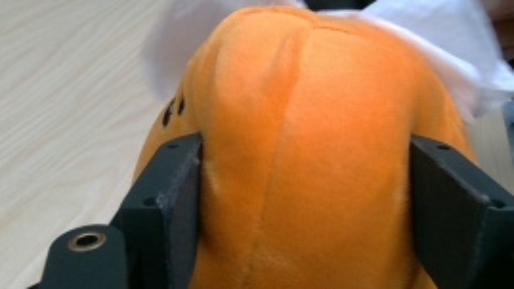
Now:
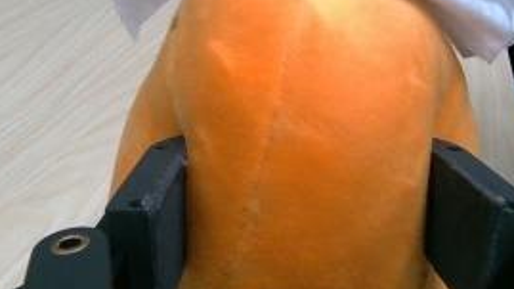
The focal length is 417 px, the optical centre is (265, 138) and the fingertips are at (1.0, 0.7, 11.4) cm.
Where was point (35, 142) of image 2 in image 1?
[60, 134]
